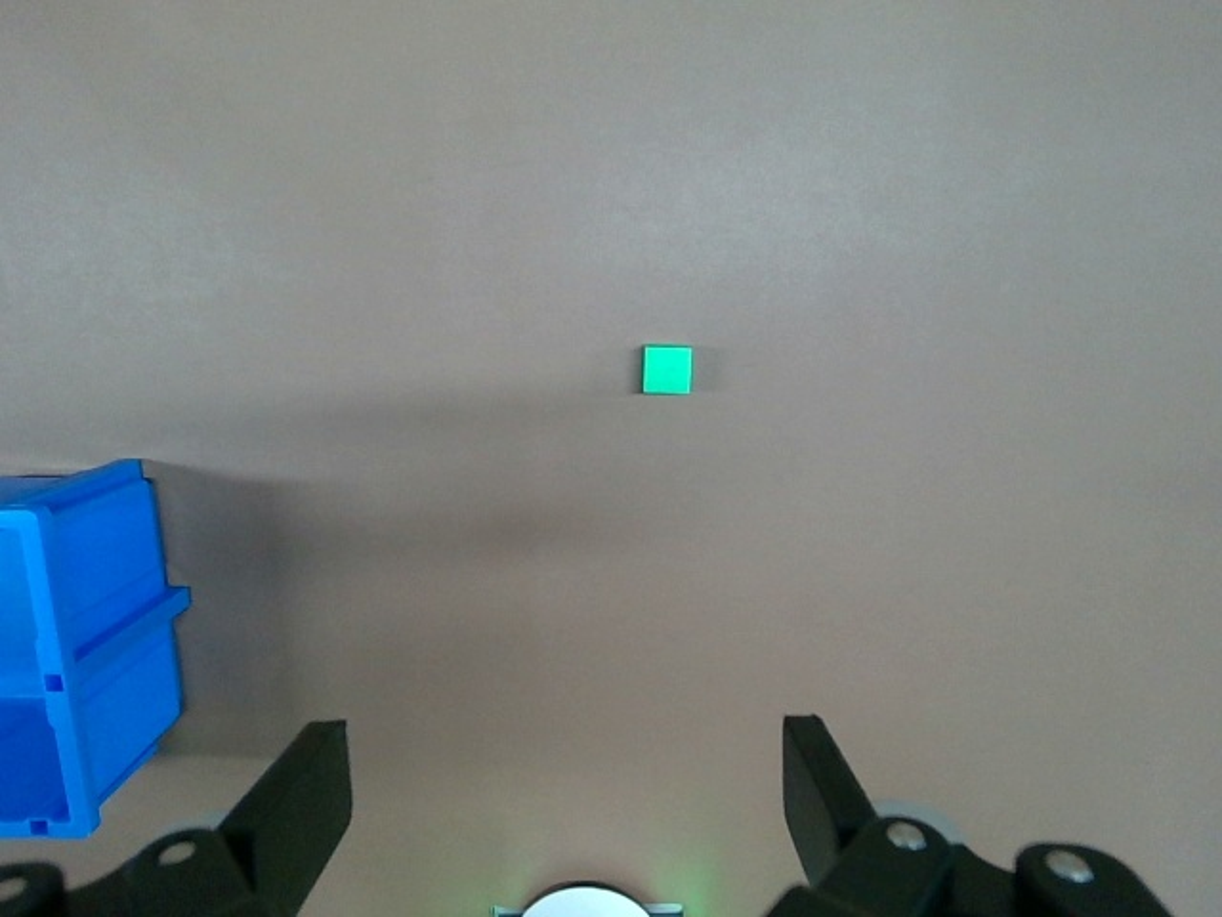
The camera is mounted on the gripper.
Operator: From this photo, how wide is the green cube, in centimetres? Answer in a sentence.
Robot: The green cube has a width of 4.1 cm.
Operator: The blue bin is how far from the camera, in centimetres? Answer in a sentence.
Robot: Seen from the camera, the blue bin lies at a depth of 53.6 cm.
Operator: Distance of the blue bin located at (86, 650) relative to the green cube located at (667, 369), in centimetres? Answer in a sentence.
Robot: As the crow flies, the green cube to the blue bin is 47.6 cm.
